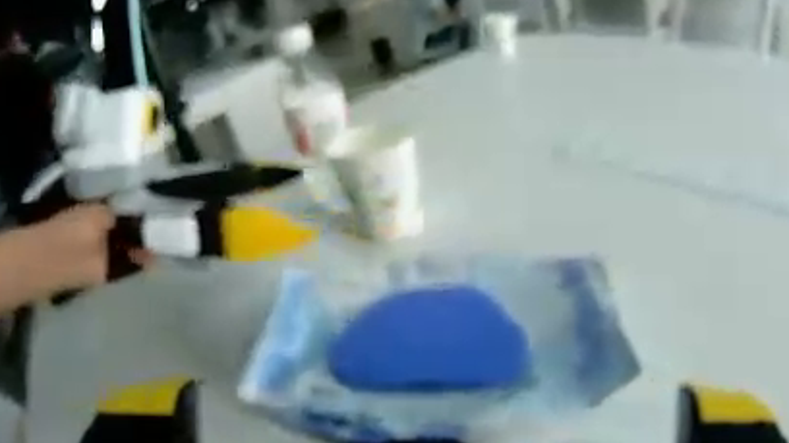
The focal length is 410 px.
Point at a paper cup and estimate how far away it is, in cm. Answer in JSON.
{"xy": [376, 169], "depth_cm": 29.5}
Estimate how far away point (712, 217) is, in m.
0.262
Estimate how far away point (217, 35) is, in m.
4.507
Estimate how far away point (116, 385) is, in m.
0.238
